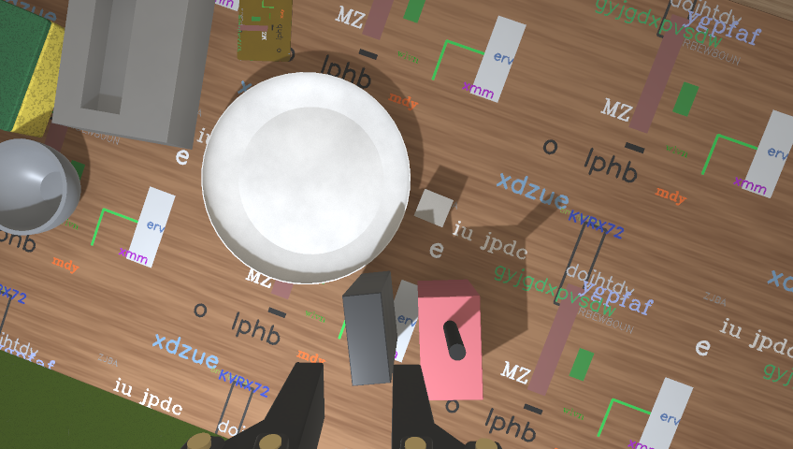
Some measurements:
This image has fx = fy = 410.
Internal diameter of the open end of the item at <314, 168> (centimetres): 19.8
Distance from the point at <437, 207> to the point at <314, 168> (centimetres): 12.9
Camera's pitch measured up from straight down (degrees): 3
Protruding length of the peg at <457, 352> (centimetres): 5.9
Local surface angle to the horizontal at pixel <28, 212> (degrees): 50
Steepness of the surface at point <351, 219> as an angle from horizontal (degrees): 0
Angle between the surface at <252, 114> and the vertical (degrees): 62
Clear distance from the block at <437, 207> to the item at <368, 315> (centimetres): 6.0
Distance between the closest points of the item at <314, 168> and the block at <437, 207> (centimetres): 0.9
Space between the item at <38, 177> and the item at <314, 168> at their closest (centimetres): 12.1
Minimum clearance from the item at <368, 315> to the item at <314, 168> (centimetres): 0.6
